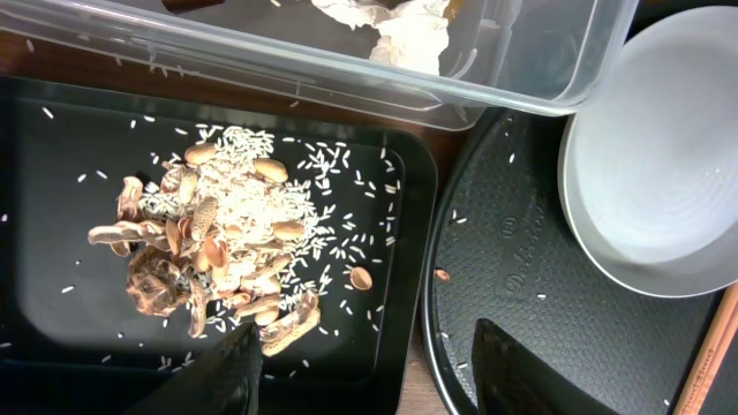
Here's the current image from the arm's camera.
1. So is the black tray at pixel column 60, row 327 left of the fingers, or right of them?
Left
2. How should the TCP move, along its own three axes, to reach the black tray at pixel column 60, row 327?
195 mm left, then 99 mm down, then 106 mm forward
